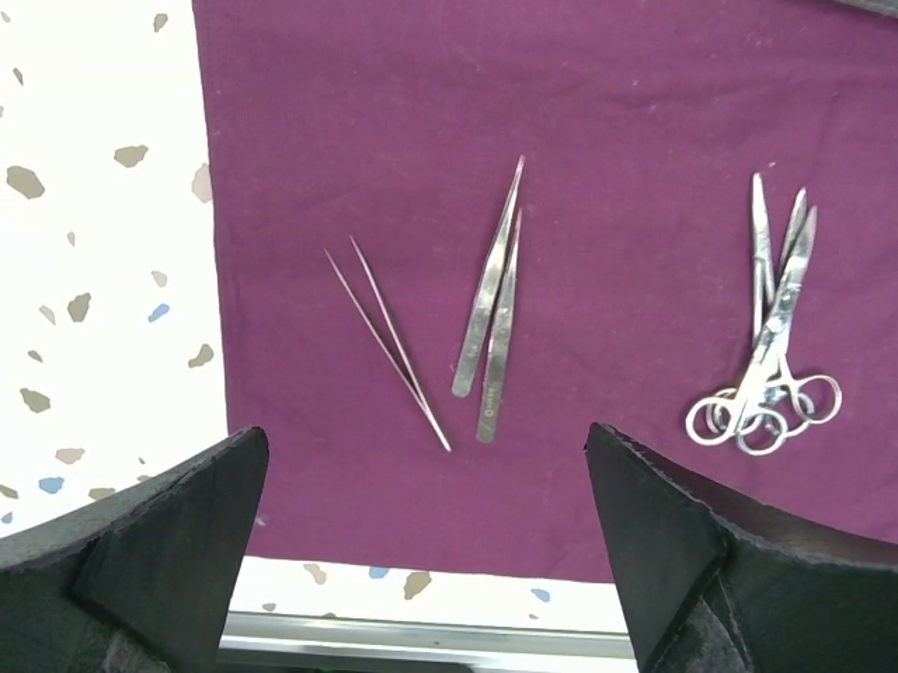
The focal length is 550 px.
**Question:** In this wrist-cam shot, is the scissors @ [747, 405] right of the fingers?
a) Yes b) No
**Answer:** a

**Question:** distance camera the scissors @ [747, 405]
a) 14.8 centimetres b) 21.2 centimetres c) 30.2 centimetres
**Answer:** c

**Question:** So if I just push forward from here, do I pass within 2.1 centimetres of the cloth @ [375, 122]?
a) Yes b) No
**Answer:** b

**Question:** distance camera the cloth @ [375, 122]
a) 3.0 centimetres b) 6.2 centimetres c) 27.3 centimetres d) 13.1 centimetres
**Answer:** c

